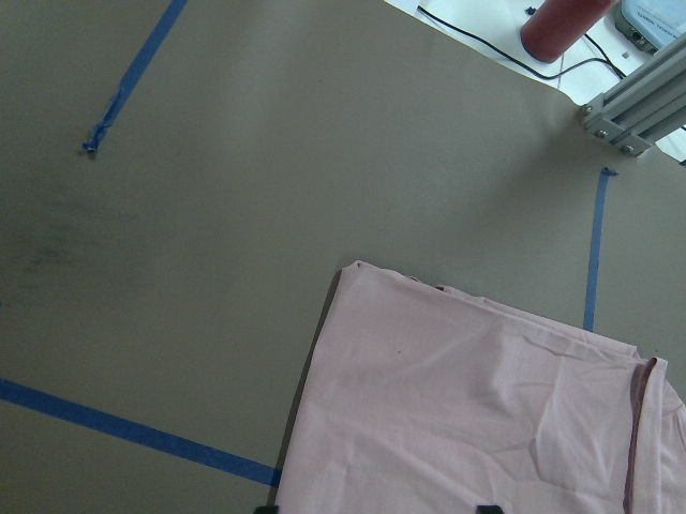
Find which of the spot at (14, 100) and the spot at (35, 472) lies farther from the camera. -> the spot at (14, 100)
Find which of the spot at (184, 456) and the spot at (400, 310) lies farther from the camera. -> the spot at (400, 310)
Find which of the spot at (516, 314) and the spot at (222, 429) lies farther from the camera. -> the spot at (516, 314)
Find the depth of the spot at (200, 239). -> 33.0 cm
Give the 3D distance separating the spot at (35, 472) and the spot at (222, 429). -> 9.7 cm
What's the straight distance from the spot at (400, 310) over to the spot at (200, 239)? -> 14.7 cm
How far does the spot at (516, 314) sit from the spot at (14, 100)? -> 38.3 cm
